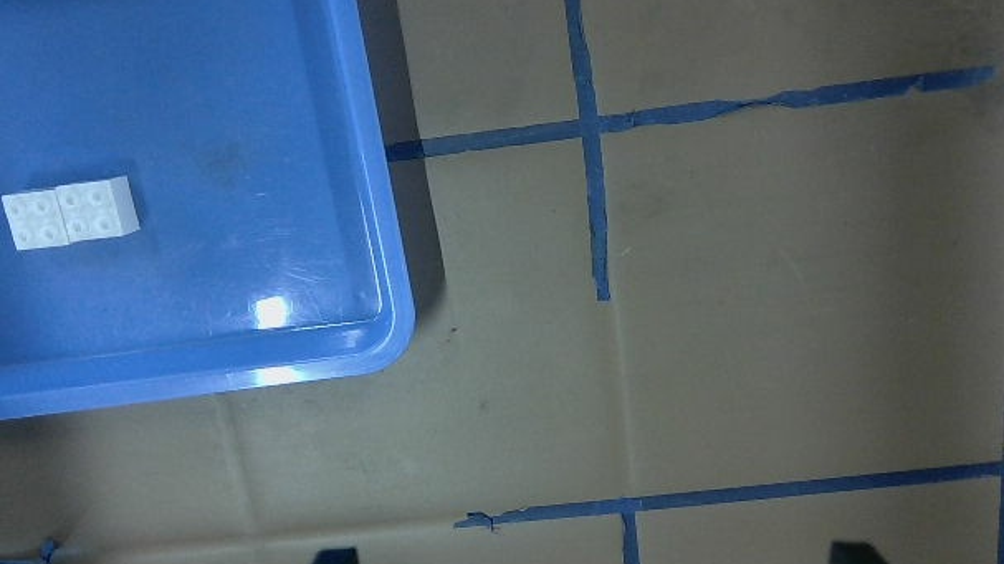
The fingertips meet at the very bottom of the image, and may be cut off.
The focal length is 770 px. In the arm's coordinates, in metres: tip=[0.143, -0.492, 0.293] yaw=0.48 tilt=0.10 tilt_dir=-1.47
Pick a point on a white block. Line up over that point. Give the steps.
White block: pixel (35, 219)
Going straight down, the gripper lands at: (572, 281)
Gap right in the image ≈ -0.302 m
Gap up in the image ≈ 0.047 m
Image right, in the arm's axes = (cos(yaw), sin(yaw)) = (cos(0.48), sin(0.48)) = (0.887, 0.462)
Image up, in the arm's axes = (-sin(yaw), cos(yaw)) = (-0.462, 0.887)
Move = gap right × image right + gap up × image up = -0.302 × (0.887, 0.462) + 0.047 × (-0.462, 0.887) = (-0.290, -0.098) m
Goal = tip + move = (0.143, -0.492) + (-0.290, -0.098) = (-0.147, -0.590) m
Length of the move = √((-0.290)² + (-0.098)²) = 0.306 m
Lined up before the move (within 0.02 m)? 0.306 ≥ 0.02, so no
